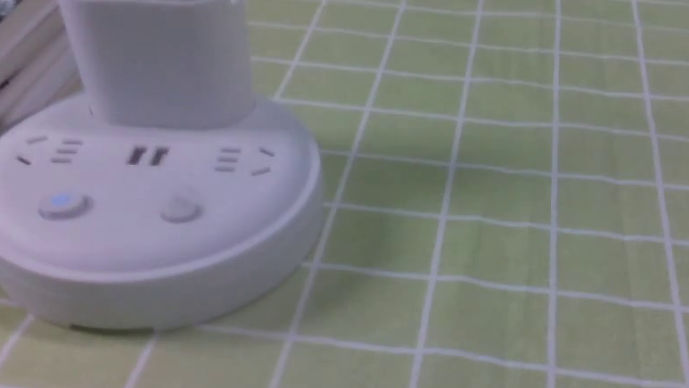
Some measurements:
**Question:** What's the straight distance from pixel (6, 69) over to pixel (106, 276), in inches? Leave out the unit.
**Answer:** 6.9

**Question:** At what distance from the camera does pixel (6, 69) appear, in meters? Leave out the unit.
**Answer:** 0.416

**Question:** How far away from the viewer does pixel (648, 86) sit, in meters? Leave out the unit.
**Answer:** 0.431

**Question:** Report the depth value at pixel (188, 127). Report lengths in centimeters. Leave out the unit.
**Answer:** 34.9

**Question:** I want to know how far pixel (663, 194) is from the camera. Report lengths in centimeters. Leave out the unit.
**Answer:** 35.8

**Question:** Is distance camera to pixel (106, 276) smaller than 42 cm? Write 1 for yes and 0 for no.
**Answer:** 1

